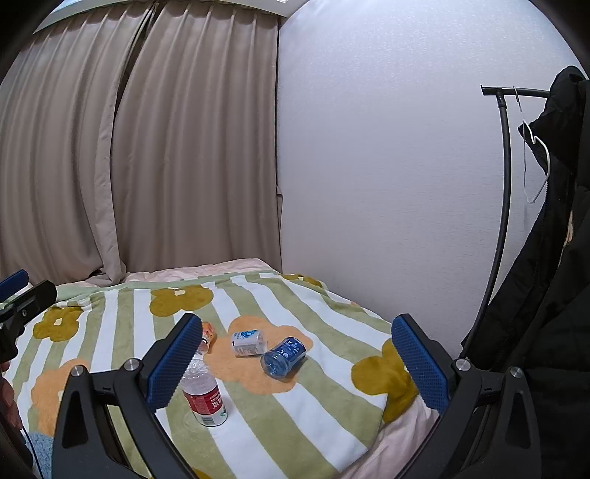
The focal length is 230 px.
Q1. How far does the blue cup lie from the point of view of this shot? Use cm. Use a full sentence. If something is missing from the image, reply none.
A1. The distance between the lens and the blue cup is 40.6 centimetres.

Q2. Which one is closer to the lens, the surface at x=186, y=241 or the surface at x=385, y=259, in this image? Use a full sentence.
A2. Measured from the camera, the closer of the surface at x=186, y=241 and the surface at x=385, y=259 is the surface at x=385, y=259.

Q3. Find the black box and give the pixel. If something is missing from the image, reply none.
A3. none

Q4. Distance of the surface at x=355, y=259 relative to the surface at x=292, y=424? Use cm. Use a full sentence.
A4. A straight line from the surface at x=292, y=424 to the surface at x=355, y=259 would be 69.4 centimetres long.

